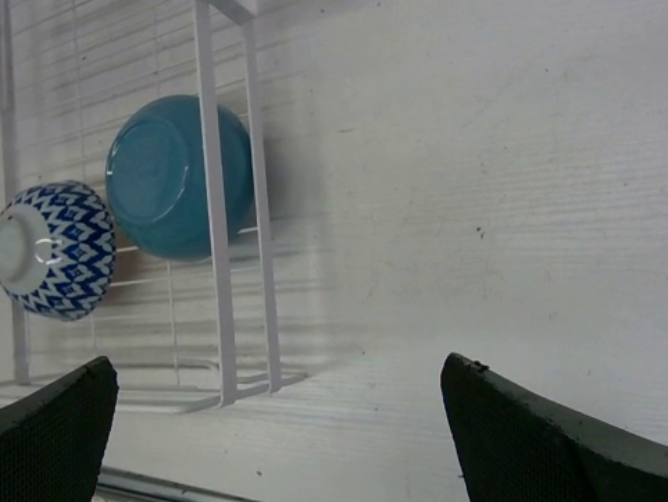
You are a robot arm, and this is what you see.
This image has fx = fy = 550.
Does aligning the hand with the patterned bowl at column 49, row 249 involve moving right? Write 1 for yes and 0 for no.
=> 0
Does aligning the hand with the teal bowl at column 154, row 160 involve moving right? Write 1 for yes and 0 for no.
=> 0
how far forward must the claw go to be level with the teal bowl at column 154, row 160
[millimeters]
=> It's 198 millimeters.
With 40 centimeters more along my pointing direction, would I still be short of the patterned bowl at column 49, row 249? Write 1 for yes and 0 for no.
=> 0
